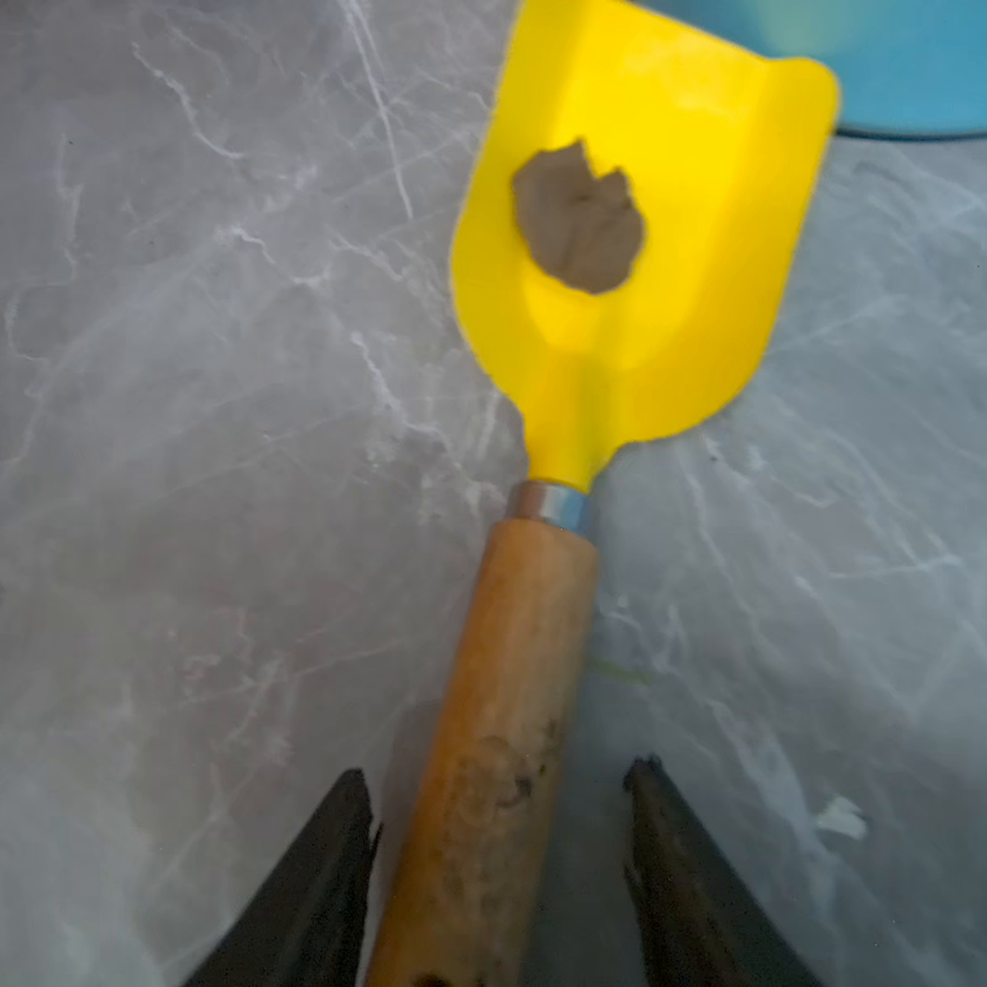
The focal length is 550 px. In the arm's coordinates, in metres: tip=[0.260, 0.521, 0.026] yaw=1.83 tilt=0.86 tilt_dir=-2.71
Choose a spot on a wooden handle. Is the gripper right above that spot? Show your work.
Wooden handle: pixel (517, 667)
Going straight down, the gripper lands at: (507, 797)
Error right in the picture: about 0.003 m
Error up in the picture: about 0.020 m
Picture right, in the arm's axes = (cos(yaw), sin(yaw)) = (cos(1.83), sin(1.83)) = (-0.256, 0.967)
Picture up, in the arm's axes = (-sin(yaw), cos(yaw)) = (-0.967, -0.256)
Move = error right * picture right + error up * picture up = 0.003 * (-0.256, 0.967) + 0.020 * (-0.967, -0.256) = (-0.020, -0.002) m
New position = tip + move = (0.260, 0.521) + (-0.020, -0.002) = (0.240, 0.519) m
Distance to move = sqrt((-0.020)^2 + (-0.002)^2) = 0.02010 m
Lined up (within 0.02 m)? 0.02010 >= 0.02, so no
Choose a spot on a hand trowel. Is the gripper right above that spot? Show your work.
Hand trowel: pixel (637, 282)
Going straight down, the gripper lands at: (507, 797)
Error right in the picture: about 0.029 m
Error up in the picture: about 0.095 m
Picture right, in the arm's axes = (cos(yaw), sin(yaw)) = (cos(1.83), sin(1.83)) = (-0.256, 0.967)
Picture up, in the arm's axes = (-sin(yaw), cos(yaw)) = (-0.967, -0.256)
Move = error right * picture right + error up * picture up = 0.029 * (-0.256, 0.967) + 0.095 * (-0.967, -0.256) = (-0.099, 0.004) m
New position = tip + move = (0.260, 0.521) + (-0.099, 0.004) = (0.161, 0.525) m
Distance to move = sqrt((-0.099)^2 + 0.004^2) = 0.099 m
Lined up (within 0.02 m)? 0.099 >= 0.02, so no
